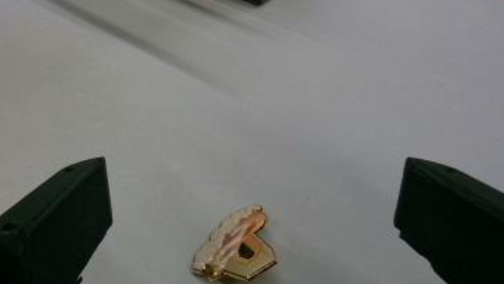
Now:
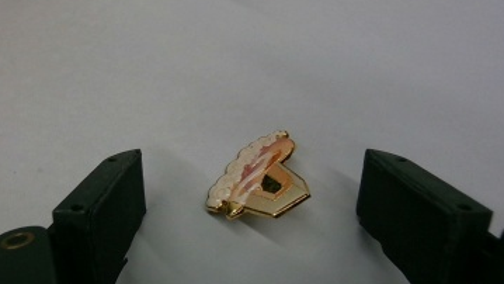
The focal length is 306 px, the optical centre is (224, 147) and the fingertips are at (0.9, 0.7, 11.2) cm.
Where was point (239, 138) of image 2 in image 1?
[221, 209]
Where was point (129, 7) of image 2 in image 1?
[134, 92]
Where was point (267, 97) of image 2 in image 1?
[246, 175]
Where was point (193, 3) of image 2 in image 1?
[187, 91]
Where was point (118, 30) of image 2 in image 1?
[124, 111]
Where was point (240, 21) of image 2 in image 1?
[226, 108]
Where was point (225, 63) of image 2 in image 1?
[212, 144]
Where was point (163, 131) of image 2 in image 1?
[158, 201]
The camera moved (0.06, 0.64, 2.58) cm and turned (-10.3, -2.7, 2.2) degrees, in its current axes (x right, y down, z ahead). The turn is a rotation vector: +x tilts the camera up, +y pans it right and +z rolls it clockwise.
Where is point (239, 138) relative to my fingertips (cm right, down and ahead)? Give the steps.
Same point in image 1: (221, 209)
Lens distortion: small
With the camera's turn undone = (221, 209) rotated by (10.3, 2.7, -2.2) degrees = (237, 153)
Shift in y = 153 − 138 = 15 px
Pixels from centre = 153 − 147 = 6 px
Depth = (focal length × move down − pixels from centre × move ahead) / shift = (306 × 0.64 − 6 × 2.58) / 15 = (195.84 − 15.48) / 15 = 180.36 / 15 = 12.0 cm
Right of the camera = (x − centre x) × depth / focal length = (239 − 224) × 12.0 / 306 = 0.6 cm
Down from the camera = (y − centre y) × depth / focal length = (138 − 147) × 12.0 / 306 = -0.4 cm
Offset = (right, down, depth) − fingertips = (0.6, -0.4, 12.0) − (0.9, 0.7, 11.2) = (-0.3, -1.1, 0.8) cm
Between the fingers? maybe
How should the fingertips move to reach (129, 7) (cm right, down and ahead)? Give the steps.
Same point in image 1: (134, 92)
Lens distortion: small
With the camera's turn undone = (134, 92) rotated by (10.3, 2.7, -2.2) degrees = (142, 37)
Shift in y = 37 − 7 = 30 px
Pixels from centre = 37 − 147 = -110 px
Depth = (focal length × move down − pixels from centre × move ahead) / shift = (306 × 0.64 − (-110) × 2.58) / 30 = (195.84 − (-283.8)) / 30 = 479.64 / 30 = 16.0 cm
Right of the camera = (x − centre x) × depth / focal length = (129 − 224) × 16.0 / 306 = -5.0 cm
Down from the camera = (y − centre y) × depth / focal length = (7 − 147) × 16.0 / 306 = -7.3 cm
Offset = (right, down, depth) − fingertips = (-5.0, -7.3, 16.0) − (0.9, 0.7, 11.2) = (-5.9, -8.0, 4.8) cm
Between the fingers? no
